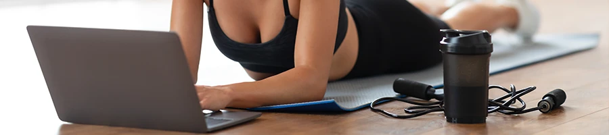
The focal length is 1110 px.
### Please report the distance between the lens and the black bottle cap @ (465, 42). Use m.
roughly 2.12 m

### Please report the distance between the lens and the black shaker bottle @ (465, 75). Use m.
roughly 2.15 m

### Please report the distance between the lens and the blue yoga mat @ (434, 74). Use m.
roughly 3.07 m

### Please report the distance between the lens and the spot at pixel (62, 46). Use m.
roughly 2.15 m

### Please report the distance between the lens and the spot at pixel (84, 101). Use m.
roughly 2.23 m

